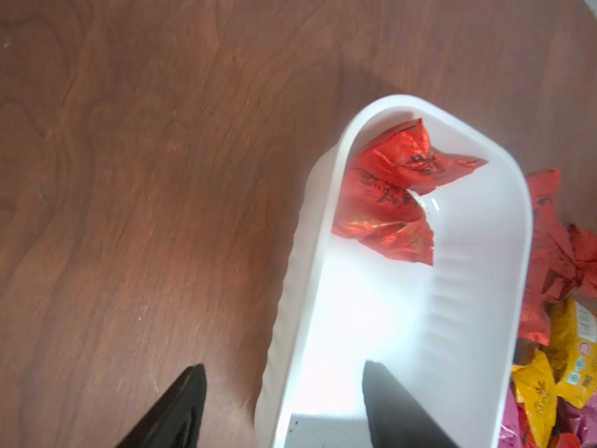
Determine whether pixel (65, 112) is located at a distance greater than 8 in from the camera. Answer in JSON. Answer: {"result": false}
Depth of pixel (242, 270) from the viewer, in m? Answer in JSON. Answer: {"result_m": 0.172}
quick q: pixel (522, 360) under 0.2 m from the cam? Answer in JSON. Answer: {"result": false}
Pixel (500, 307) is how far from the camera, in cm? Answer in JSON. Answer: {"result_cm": 18.9}
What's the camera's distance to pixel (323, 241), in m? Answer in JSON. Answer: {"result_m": 0.122}
